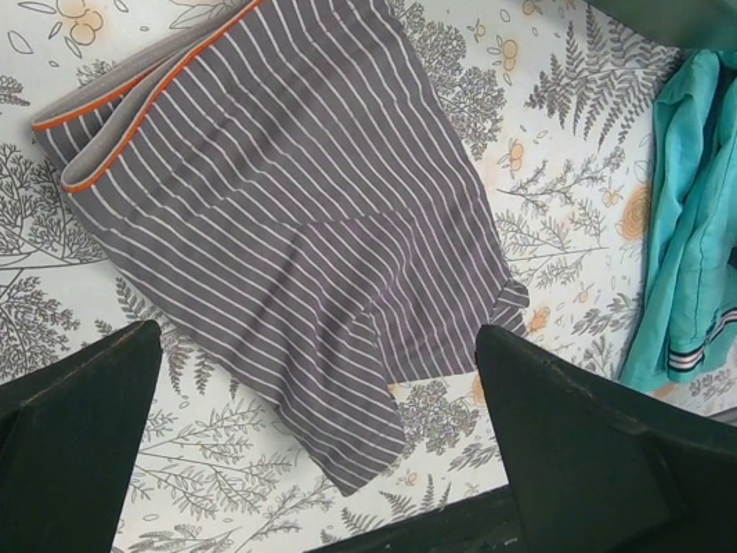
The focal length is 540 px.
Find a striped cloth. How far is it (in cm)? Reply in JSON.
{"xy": [270, 170], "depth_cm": 23.8}
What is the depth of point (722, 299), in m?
0.459
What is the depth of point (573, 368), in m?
0.108
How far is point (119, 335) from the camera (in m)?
0.129
